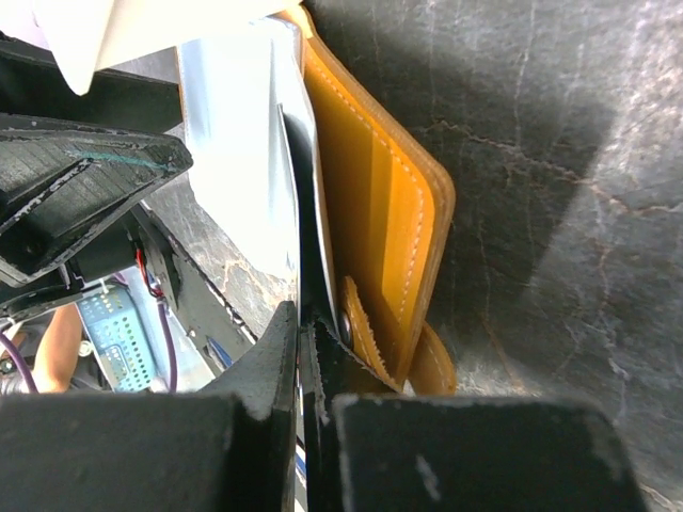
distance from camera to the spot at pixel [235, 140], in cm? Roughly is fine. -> 16 cm
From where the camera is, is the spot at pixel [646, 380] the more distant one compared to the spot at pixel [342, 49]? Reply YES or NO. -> NO
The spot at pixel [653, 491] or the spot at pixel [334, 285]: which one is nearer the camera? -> the spot at pixel [653, 491]
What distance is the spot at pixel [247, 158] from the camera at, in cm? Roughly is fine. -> 16 cm
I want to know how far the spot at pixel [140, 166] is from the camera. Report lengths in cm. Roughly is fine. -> 17 cm
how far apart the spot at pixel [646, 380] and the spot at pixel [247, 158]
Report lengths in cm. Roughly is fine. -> 13 cm
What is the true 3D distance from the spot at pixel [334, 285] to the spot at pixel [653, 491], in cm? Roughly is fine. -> 8 cm
